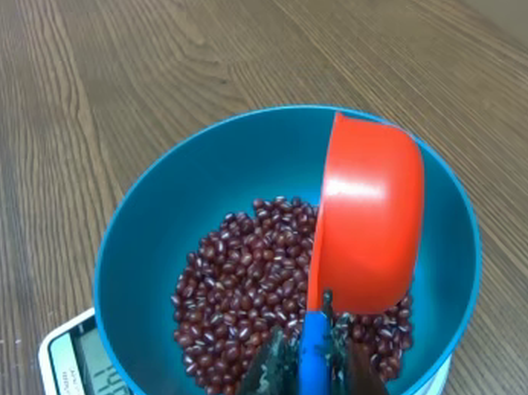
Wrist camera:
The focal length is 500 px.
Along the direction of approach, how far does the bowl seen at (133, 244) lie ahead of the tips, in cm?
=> about 13.2 cm
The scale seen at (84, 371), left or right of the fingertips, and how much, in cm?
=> 13.6 cm to the left
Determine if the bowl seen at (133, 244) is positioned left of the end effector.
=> yep
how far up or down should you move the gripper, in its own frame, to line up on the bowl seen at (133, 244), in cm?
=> 5.3 cm down
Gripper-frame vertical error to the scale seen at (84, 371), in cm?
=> 13.5 cm down
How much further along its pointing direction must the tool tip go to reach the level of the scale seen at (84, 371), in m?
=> about 0.132 m
